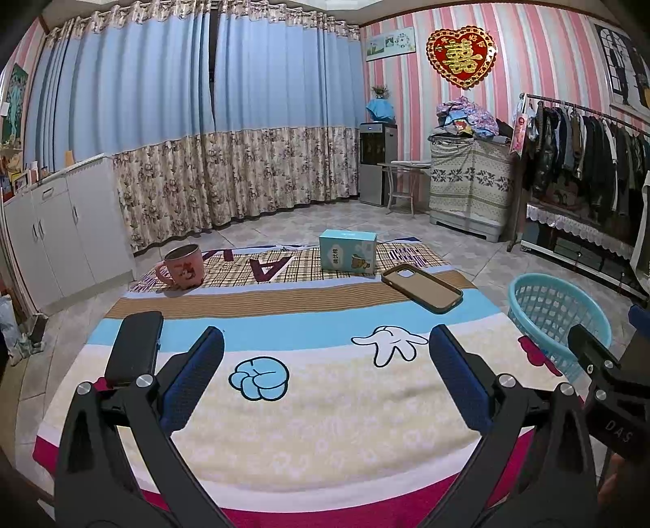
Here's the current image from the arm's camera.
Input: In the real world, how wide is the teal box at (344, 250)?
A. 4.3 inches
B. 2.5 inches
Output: A
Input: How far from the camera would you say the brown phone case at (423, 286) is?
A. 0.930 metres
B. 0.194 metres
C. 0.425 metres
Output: C
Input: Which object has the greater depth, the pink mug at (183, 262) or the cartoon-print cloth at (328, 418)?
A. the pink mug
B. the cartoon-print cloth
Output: A
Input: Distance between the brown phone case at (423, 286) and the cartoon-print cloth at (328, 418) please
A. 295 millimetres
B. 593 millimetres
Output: A
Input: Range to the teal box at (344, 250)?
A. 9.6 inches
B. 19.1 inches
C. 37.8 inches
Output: B
